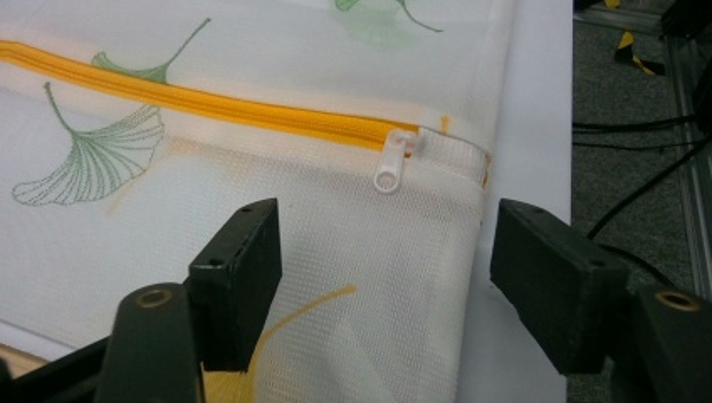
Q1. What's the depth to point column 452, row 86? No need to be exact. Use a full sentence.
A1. The photo places point column 452, row 86 at a depth of 15cm.

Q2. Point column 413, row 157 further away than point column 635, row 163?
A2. No

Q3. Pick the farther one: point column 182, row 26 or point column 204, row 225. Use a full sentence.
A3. Between point column 182, row 26 and point column 204, row 225, the greater distance from the camera belongs to point column 182, row 26.

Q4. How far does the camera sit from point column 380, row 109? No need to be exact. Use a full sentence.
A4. Along the camera's viewing axis, point column 380, row 109 is 14cm out.

